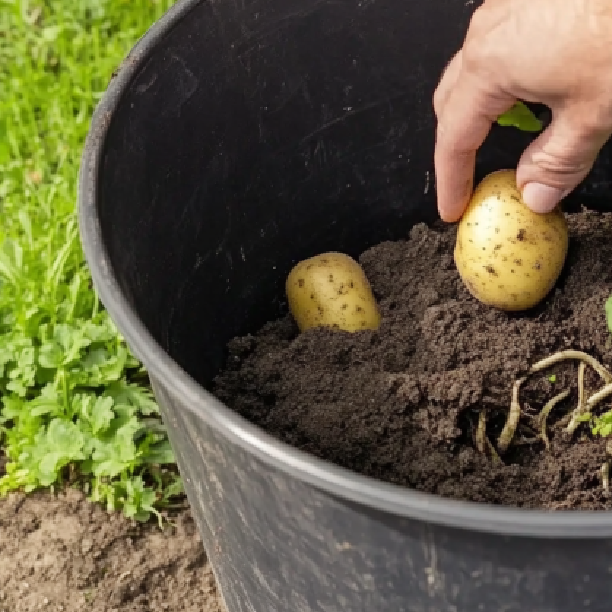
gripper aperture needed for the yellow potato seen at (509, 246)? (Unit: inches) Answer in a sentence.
A gripper closing on the yellow potato seen at (509, 246) needs an opening of about 2.5 inches.
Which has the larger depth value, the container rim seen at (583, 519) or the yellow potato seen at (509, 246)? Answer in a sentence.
Between the container rim seen at (583, 519) and the yellow potato seen at (509, 246), the greater distance from the camera belongs to the yellow potato.
